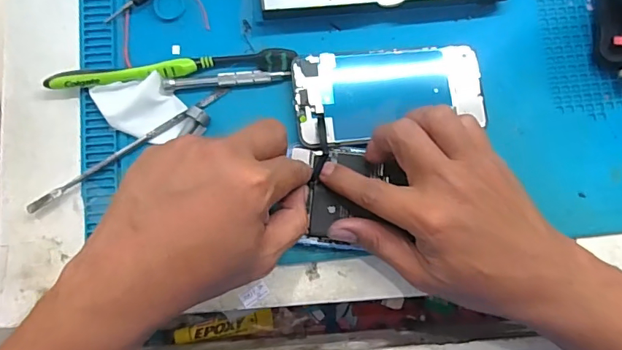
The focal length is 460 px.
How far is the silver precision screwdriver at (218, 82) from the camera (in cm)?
35.1
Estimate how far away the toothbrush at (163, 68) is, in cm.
35.2
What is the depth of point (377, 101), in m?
0.347
